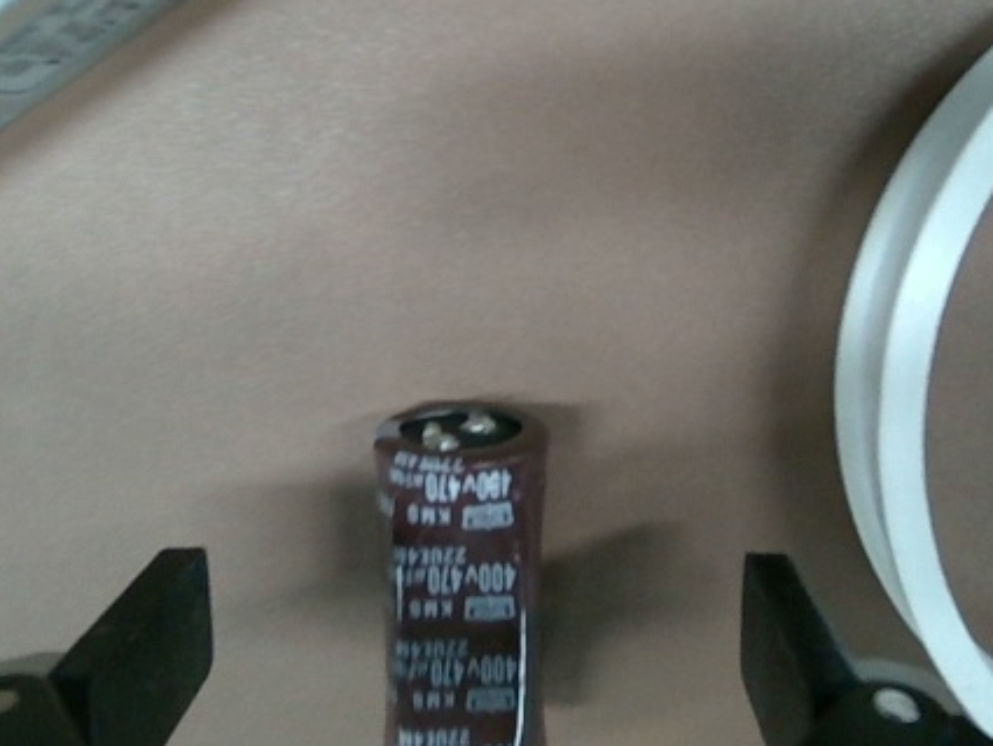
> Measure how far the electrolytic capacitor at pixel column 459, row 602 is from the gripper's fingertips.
2 centimetres
